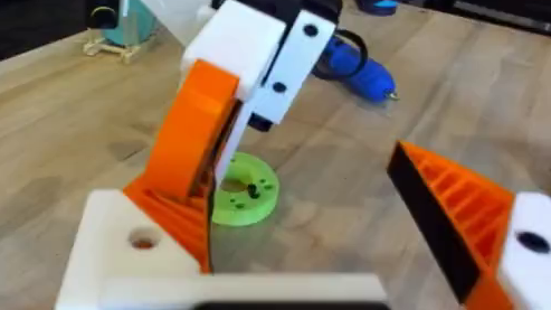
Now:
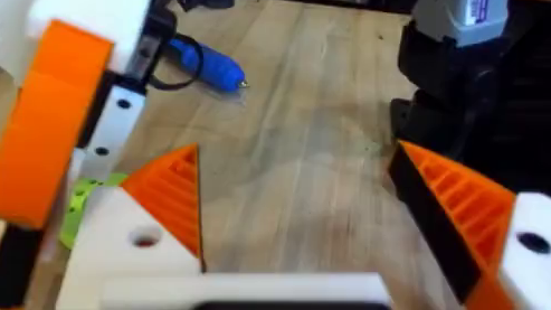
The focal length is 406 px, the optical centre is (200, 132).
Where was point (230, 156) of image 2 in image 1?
[364, 165]
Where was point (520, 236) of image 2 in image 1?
on the gripper
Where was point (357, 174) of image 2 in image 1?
hidden
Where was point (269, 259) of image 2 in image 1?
[389, 276]
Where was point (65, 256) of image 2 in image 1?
hidden
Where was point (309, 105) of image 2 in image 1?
[464, 132]
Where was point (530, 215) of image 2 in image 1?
on the gripper
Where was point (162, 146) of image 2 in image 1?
[295, 139]
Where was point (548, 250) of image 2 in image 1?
on the gripper
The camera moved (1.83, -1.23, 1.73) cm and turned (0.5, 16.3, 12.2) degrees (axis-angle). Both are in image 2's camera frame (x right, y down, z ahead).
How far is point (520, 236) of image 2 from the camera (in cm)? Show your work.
Same point in image 1: it moves with the camera, so can't triangulate
Depth by eye ≈ 11.8 cm
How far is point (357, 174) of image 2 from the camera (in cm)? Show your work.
Same point in image 1: hidden, so can't triangulate
Depth by eye ≈ 43.8 cm
